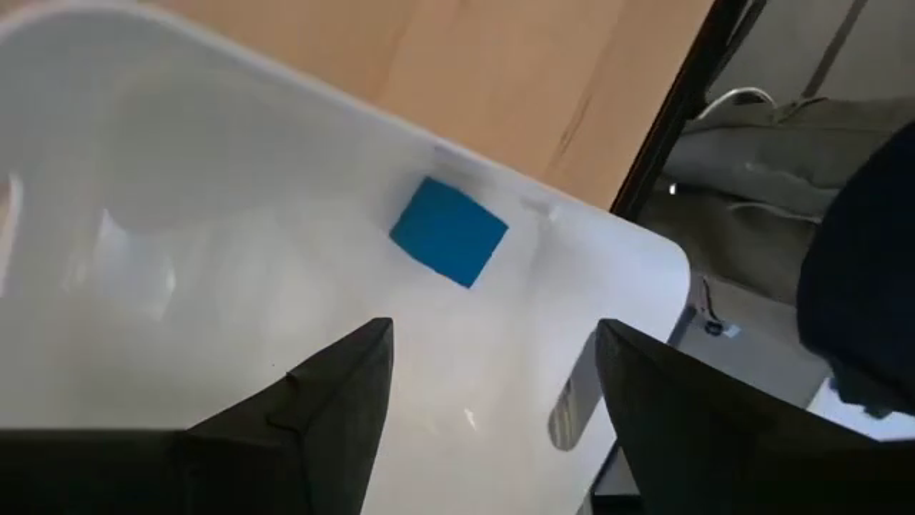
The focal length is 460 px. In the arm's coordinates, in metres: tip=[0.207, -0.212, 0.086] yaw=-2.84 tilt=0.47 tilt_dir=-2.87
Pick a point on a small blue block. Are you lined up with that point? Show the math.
Small blue block: pixel (449, 233)
Going straight down, the gripper lands at: (378, 234)
Gap right in the image ~ 0.022 m
Gap up in the image ~ 0.003 m
Image right, in the arm's axes = (cos(yaw), sin(yaw)) = (cos(-2.84), sin(-2.84)) = (-0.955, -0.297)
Image up, in the arm's axes = (-sin(yaw), cos(yaw)) = (0.297, -0.955)
Move = gap right * image right + gap up * image up = 0.022 * (-0.955, -0.297) + 0.003 * (0.297, -0.955) = (-0.020, -0.009) m
Goal = tip + move = (0.207, -0.212) + (-0.020, -0.009) = (0.187, -0.221) m
Length of the move = sqrt((-0.020)**2 + (-0.009)**2) = 0.022 m
Lined up (within 0.02 m)? 0.022 >= 0.02, so no
